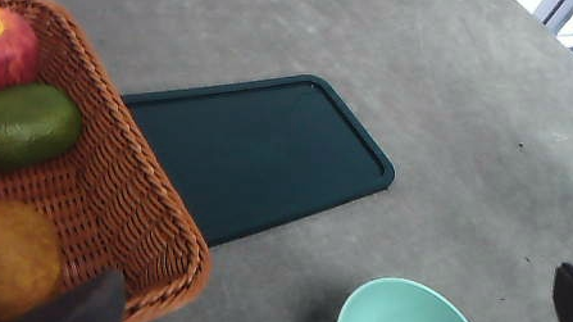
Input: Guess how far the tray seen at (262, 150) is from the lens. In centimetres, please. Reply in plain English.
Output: Around 54.4 cm.
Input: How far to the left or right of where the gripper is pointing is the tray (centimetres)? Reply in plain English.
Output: Should be 7.6 cm to the left.
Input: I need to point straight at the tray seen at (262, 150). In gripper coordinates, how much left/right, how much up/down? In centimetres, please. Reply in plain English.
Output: It's 7.6 cm to the left and 12.6 cm down in the gripper's frame.
